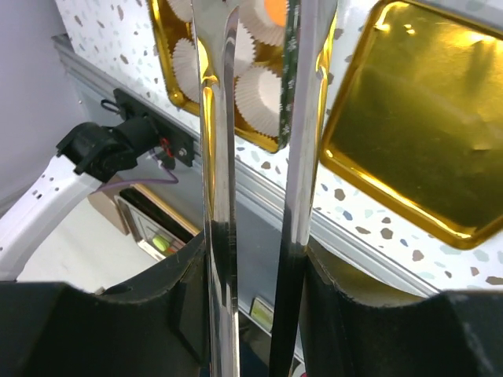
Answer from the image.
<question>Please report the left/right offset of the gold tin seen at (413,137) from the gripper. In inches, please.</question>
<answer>Right by 5.4 inches.</answer>
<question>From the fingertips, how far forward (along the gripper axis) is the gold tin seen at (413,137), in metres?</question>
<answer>Around 0.130 metres.</answer>
